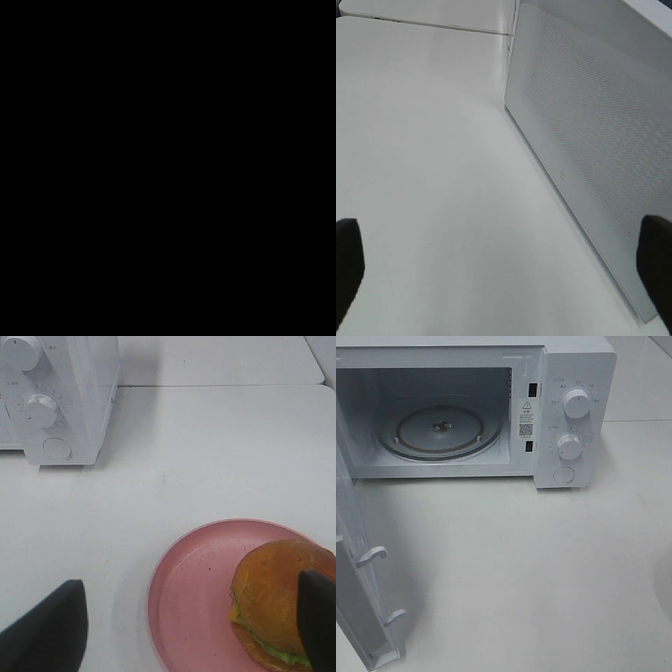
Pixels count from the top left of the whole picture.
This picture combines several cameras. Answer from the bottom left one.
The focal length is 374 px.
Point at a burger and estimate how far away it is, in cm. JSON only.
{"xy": [270, 591], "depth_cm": 29.6}
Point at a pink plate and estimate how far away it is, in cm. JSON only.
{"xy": [187, 614], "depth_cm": 38.2}
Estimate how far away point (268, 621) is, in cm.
29.2
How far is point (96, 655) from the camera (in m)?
0.358
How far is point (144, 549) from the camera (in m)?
0.444
